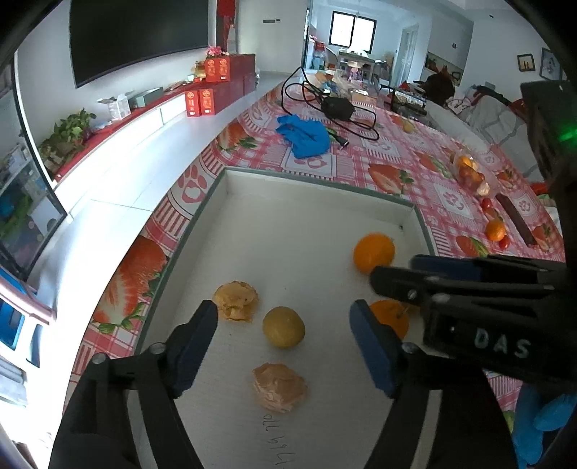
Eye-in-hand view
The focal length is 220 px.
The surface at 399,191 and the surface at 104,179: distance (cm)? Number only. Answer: 166.7
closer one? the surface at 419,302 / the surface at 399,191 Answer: surface at 419,302
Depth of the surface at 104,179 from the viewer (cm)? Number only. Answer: 111.0
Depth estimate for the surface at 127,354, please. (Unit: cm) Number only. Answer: 11.9
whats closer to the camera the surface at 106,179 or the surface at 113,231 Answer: surface at 113,231
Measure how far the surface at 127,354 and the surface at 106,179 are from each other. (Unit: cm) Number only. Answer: 158.6
